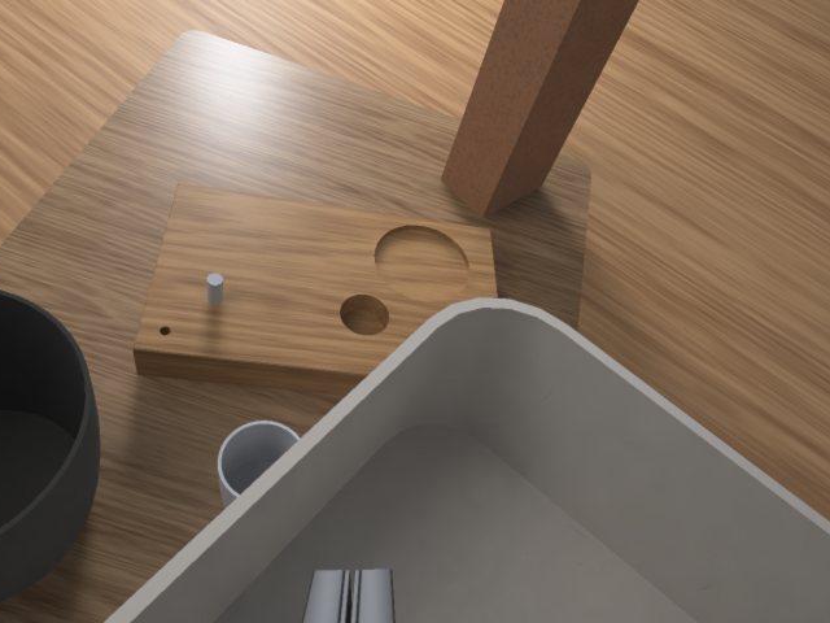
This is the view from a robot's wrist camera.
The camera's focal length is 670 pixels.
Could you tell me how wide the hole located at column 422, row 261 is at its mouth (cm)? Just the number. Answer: 4.6
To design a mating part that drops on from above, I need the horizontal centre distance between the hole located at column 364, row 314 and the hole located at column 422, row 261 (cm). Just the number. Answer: 4.4
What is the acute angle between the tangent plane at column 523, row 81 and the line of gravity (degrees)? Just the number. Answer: 0
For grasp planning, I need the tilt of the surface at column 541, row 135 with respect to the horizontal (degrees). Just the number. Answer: 90
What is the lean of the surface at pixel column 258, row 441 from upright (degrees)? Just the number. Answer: 3
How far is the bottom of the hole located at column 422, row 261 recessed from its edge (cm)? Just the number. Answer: 0.4
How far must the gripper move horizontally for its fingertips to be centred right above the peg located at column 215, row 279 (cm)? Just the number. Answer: 14.5
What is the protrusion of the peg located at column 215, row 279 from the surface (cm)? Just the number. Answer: 1.3
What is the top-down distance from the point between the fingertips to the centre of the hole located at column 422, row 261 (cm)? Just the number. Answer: 17.8
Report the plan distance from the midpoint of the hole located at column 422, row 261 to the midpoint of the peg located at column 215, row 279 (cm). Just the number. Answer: 9.7
